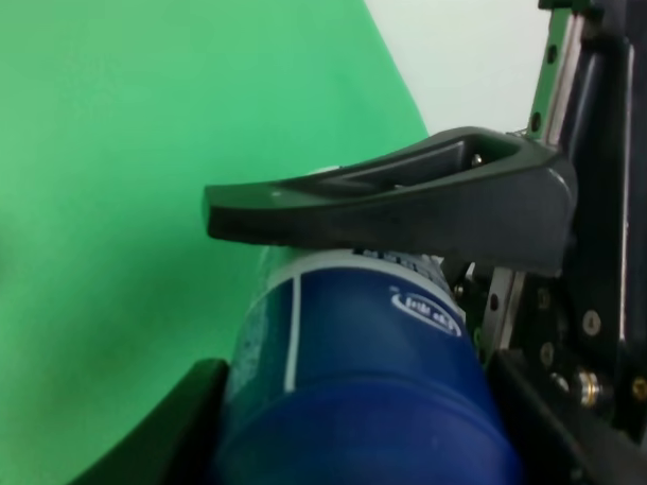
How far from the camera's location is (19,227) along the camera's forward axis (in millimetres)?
390

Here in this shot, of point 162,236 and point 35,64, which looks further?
point 162,236

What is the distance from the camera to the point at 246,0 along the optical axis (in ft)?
1.907

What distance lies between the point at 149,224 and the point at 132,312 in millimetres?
65

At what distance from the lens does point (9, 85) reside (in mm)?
402

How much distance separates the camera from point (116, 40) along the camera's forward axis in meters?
0.468

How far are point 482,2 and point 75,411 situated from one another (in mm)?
581

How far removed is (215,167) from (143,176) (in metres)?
0.070

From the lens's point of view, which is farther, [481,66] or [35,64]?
[481,66]

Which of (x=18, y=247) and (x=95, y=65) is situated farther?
(x=95, y=65)

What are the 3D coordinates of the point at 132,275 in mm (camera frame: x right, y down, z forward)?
(-131, 22, 444)

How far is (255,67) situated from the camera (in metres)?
0.575

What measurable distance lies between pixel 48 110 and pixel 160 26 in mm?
128

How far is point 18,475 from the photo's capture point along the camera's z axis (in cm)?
36.0

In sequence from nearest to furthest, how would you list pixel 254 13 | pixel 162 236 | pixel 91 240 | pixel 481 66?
pixel 91 240
pixel 162 236
pixel 254 13
pixel 481 66

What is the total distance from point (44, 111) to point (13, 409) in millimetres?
184

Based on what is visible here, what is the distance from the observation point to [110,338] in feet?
1.385

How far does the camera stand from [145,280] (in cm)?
45.1

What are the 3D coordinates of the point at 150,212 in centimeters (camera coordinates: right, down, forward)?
(-12.4, -2.1, 46.5)

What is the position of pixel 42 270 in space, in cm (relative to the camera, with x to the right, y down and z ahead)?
(-17.0, 1.7, 39.5)

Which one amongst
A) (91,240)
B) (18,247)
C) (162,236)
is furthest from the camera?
(162,236)

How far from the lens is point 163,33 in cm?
50.3

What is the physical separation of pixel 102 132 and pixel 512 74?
49.3 cm
